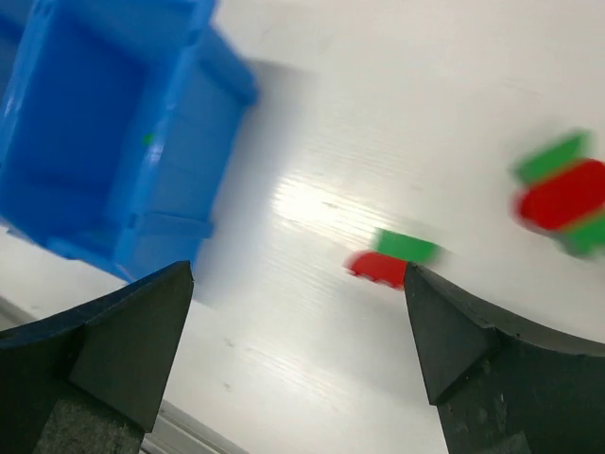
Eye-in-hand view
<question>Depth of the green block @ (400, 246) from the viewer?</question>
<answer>Around 28.5cm</answer>
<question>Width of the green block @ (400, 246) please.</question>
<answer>Around 1.8cm</answer>
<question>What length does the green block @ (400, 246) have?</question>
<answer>Around 4.3cm</answer>
